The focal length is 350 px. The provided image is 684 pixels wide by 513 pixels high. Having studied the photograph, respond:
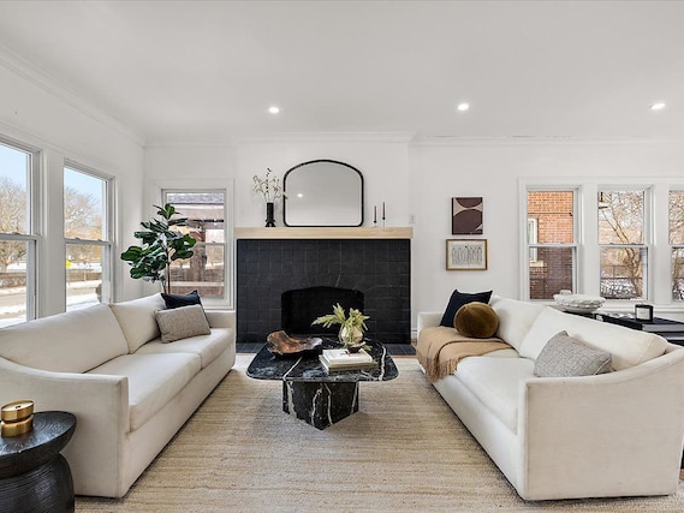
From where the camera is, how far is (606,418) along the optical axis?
1.64m

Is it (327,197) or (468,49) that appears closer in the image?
(468,49)

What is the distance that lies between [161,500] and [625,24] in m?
3.95

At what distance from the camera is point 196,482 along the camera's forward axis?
1.79 m

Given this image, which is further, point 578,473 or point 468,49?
point 468,49

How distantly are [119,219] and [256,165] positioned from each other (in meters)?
1.83

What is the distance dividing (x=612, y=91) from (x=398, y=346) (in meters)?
3.47

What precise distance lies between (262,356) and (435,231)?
124 inches

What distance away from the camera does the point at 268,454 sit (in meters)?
2.04

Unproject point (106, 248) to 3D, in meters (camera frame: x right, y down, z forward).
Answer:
(-2.87, -0.10, 4.28)

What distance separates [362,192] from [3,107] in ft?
11.5

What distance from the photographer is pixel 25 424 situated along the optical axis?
1414 mm

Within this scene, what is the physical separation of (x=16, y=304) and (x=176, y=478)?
2384 millimetres

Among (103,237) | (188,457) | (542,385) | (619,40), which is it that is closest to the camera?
(542,385)

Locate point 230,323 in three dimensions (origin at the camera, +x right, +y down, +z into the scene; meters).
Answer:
(-1.07, 0.65, 3.38)

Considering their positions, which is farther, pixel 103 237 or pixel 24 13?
pixel 103 237

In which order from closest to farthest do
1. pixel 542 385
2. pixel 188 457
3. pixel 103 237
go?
pixel 542 385 < pixel 188 457 < pixel 103 237

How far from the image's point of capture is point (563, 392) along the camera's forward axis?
162cm

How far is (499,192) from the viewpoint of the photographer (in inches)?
192

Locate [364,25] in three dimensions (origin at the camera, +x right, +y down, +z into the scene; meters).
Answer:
(0.15, -1.57, 2.40)

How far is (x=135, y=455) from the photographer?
5.68 ft

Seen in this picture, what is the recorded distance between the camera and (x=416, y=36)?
8.29 ft

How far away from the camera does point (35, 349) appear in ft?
6.11
